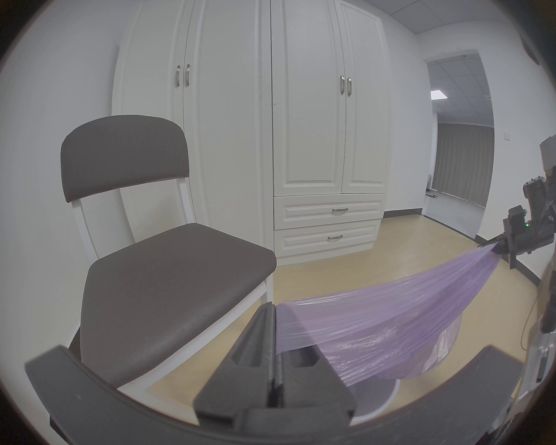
Q: In this image, which is closer: the spot at 253,246 or the spot at 261,117? Reply in plain English.
A: Going with the spot at 253,246.
Q: please estimate depth for the spot at 294,116
Reply in plain English.
A: Maybe 652 millimetres.
Q: Estimate the distance from the camera to the spot at 244,108. Reply in plain English.
A: It's roughly 591 millimetres from the lens.
Q: Which would the camera see as farther away: the spot at 340,164 or the spot at 240,256? Reply in plain English.
A: I think the spot at 340,164.
Q: How far does the camera sit from the spot at 194,130? Reply in plain English.
A: Looks like 575 millimetres.
Q: Please compute the straight-line distance between the spot at 261,117 and the spot at 240,256. Reply in plain English.
A: Estimated: 627 millimetres.
